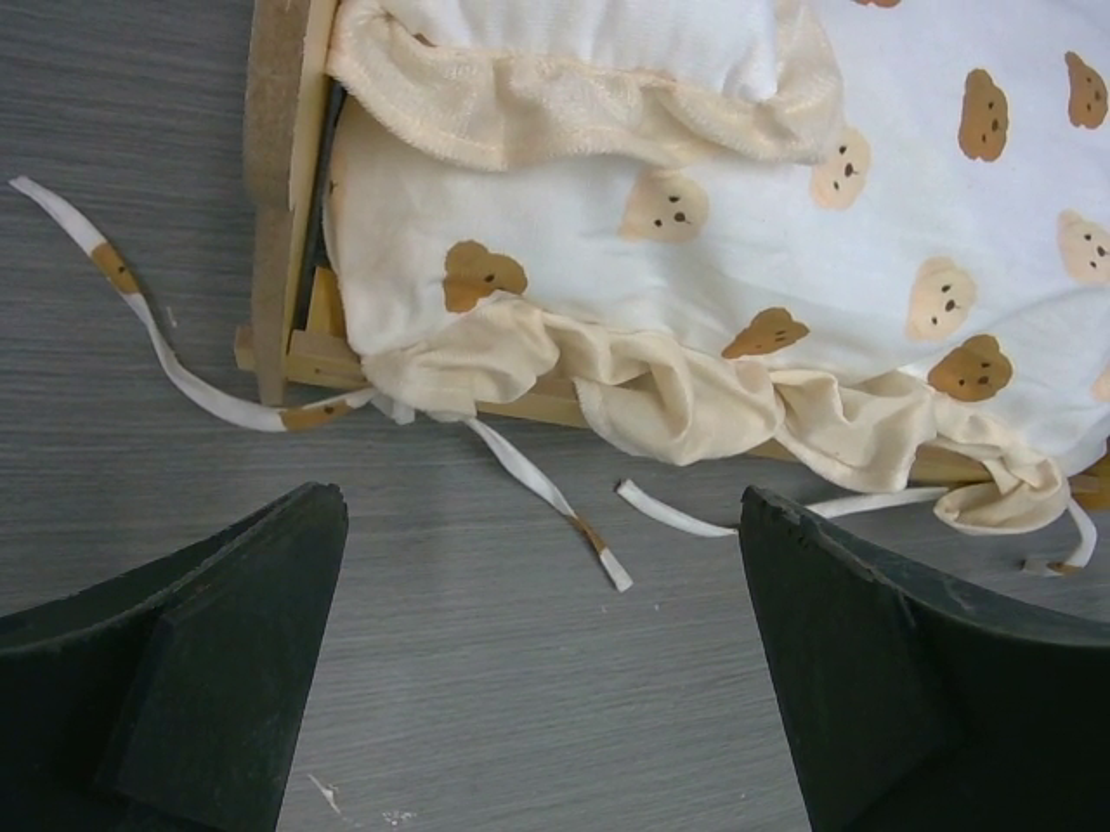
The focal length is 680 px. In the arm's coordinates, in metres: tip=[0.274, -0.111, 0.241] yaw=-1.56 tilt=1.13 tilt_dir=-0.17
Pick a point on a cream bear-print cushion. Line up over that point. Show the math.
Cream bear-print cushion: pixel (491, 85)
Going straight down, the gripper lands at: (391, 544)
Offset right in the picture ~ -0.002 m
Offset up in the picture ~ 0.138 m
Picture right, in the arm's axes = (cos(yaw), sin(yaw)) = (cos(-1.56), sin(-1.56)) = (0.011, -1.000)
Picture up, in the arm's axes = (-sin(yaw), cos(yaw)) = (1.000, 0.011)
Move = offset right * picture right + offset up * picture up = -0.002 * (0.011, -1.000) + 0.138 * (1.000, 0.011) = (0.138, 0.004) m
Goal = tip + move = (0.274, -0.111) + (0.138, 0.004) = (0.412, -0.107) m
Distance to move = sqrt(0.138**2 + 0.004**2) = 0.138 m
Already lined up (within 0.02 m)? 0.138 >= 0.02, so no
